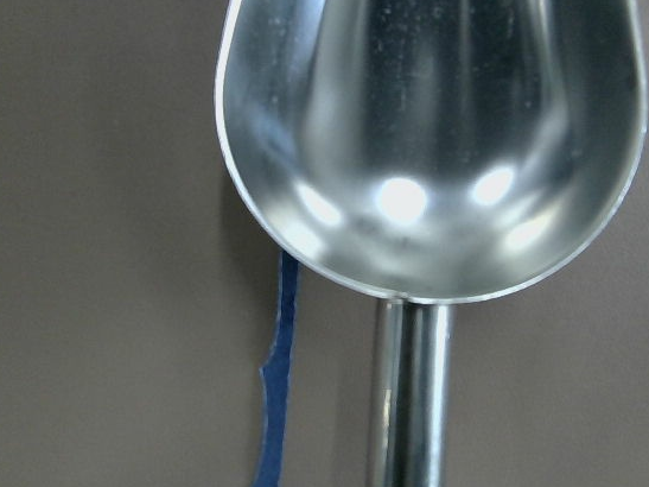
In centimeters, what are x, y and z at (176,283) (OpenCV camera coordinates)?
(-4.7, 1.3, 17.6)

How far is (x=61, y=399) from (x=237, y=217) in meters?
0.083

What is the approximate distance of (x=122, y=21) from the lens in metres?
0.166

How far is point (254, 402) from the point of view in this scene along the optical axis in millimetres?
179

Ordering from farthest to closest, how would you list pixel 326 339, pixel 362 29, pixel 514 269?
pixel 326 339, pixel 362 29, pixel 514 269

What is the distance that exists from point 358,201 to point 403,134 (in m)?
0.023

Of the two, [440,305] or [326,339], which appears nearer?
[440,305]

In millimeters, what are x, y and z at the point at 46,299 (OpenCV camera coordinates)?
(-88, 18, 178)

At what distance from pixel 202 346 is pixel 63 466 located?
0.062 m

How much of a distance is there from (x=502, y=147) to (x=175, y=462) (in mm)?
142

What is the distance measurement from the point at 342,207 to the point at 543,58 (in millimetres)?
70

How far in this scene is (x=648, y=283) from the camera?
0.168m

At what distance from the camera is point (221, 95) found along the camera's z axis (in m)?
0.130

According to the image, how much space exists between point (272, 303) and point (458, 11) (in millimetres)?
103

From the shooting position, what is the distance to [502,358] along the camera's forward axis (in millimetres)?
173

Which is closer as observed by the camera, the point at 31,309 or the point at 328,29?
the point at 328,29

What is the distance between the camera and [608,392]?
17.3 centimetres

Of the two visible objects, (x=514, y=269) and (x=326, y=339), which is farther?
(x=326, y=339)

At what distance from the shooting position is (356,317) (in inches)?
6.85

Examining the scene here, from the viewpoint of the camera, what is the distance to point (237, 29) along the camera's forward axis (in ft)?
0.438

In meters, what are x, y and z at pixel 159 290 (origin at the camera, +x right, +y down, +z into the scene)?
(-0.052, 0.015, 0.176)

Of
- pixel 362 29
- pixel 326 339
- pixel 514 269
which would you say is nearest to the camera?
pixel 514 269

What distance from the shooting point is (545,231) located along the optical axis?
136 mm
